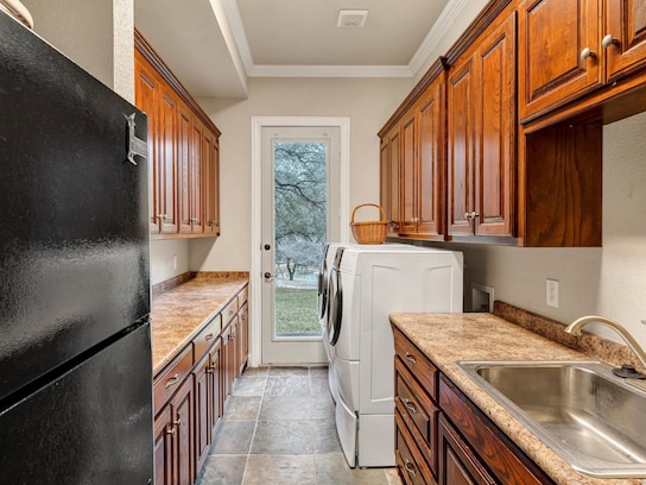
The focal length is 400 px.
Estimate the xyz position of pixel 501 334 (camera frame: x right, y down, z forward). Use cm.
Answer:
(80, 41, 185)

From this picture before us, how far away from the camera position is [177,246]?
3.44 m

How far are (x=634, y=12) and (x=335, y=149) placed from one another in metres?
2.95

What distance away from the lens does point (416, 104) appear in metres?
2.66

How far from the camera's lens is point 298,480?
2.16 metres

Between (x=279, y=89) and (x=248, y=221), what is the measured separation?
128cm

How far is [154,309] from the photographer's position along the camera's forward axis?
7.49ft

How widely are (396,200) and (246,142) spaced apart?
5.11 feet

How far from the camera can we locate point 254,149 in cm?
381

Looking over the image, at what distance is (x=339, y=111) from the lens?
3.84m

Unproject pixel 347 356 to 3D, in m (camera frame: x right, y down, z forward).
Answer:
(0.13, 0.63, 2.27)

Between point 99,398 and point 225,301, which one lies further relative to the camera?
point 225,301

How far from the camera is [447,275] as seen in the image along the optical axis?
2344 mm

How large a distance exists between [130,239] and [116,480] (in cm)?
43

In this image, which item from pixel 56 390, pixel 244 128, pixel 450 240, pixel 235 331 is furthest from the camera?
pixel 244 128

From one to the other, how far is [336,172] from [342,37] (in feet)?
3.80

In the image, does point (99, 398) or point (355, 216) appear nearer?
point (99, 398)

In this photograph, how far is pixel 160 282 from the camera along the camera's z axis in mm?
2987

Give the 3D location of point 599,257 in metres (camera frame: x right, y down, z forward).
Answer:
(1.03, 0.06, 1.57)

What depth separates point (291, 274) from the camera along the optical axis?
12.8ft

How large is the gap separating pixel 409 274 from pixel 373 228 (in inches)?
36.3

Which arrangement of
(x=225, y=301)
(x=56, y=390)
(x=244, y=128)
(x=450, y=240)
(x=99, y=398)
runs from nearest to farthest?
(x=56, y=390) → (x=99, y=398) → (x=450, y=240) → (x=225, y=301) → (x=244, y=128)

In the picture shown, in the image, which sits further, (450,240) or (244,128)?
(244,128)
